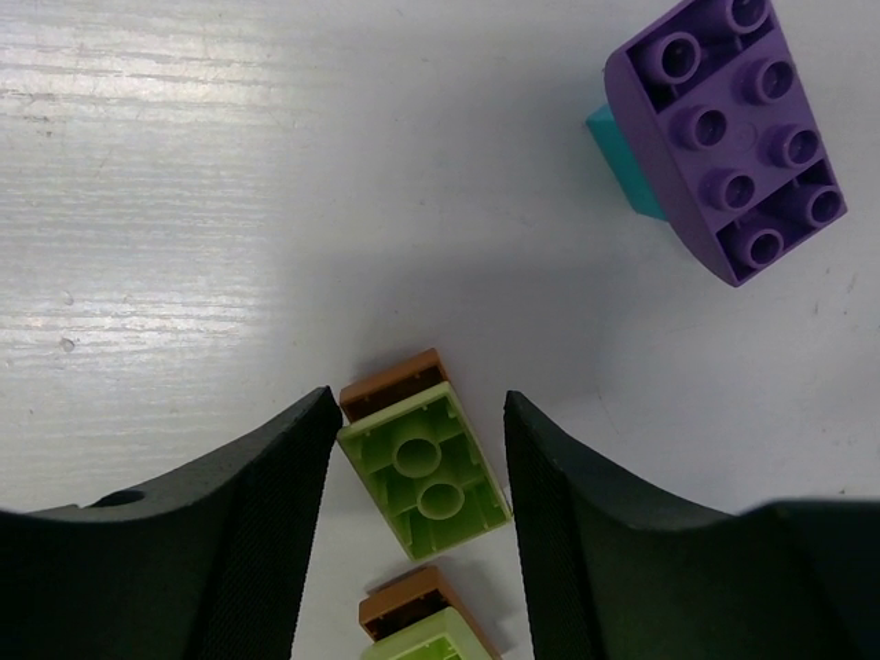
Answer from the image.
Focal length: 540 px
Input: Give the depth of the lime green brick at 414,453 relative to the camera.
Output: 14 cm
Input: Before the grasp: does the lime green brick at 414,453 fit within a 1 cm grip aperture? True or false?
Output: false
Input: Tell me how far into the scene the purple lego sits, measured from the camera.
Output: 11 cm
